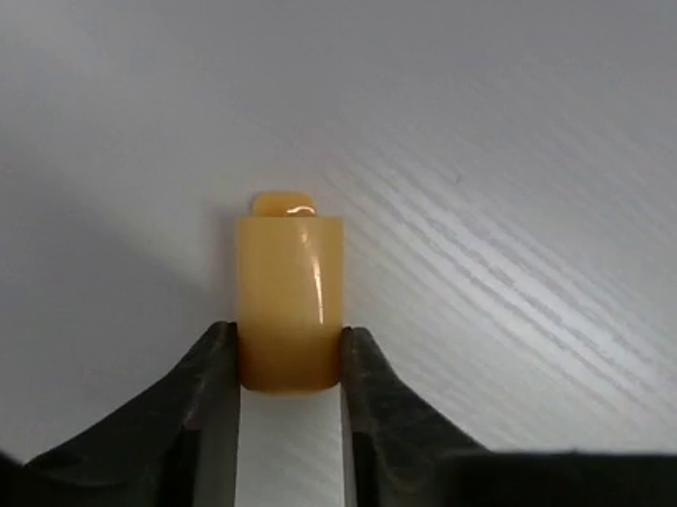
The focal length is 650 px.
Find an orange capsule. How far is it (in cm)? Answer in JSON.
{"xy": [289, 249], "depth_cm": 13.9}
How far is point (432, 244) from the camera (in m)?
0.153
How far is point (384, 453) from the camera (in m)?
0.076
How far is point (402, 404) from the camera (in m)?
0.096
